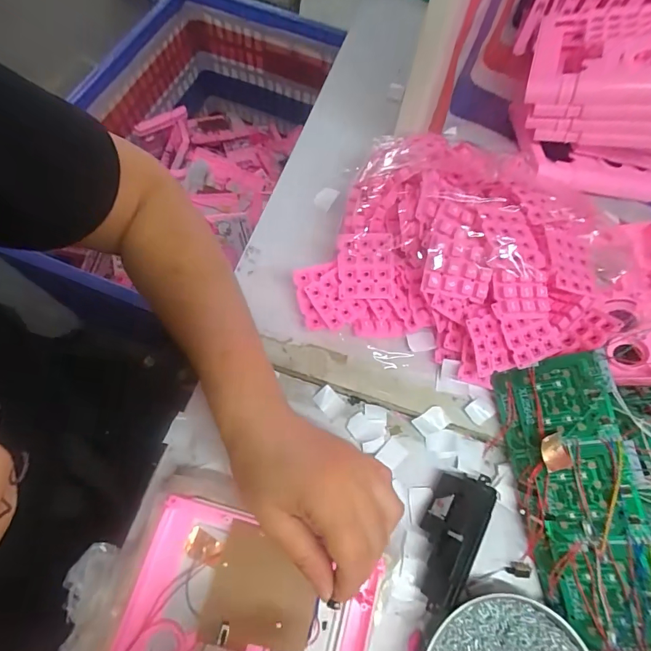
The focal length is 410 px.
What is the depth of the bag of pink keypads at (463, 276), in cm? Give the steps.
Endpoints: (342, 219), (634, 320)
Actual size ≈ 28.7 cm
Apparent size = √((634 − 342)² + (320 − 219)²) = 309 px
Distance from the camera = focal length × actual size / apparent size = 410 × 28.7 / 309 = 38.1 cm
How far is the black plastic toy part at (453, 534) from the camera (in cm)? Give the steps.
Endpoints: (479, 477), (430, 610)
Actual size ≈ 11.4 cm
Apparent size = √((479 − 430)² + (610 − 477)²) = 142 px
Distance from the camera = focal length × actual size / apparent size = 410 × 11.4 / 142 = 32.9 cm
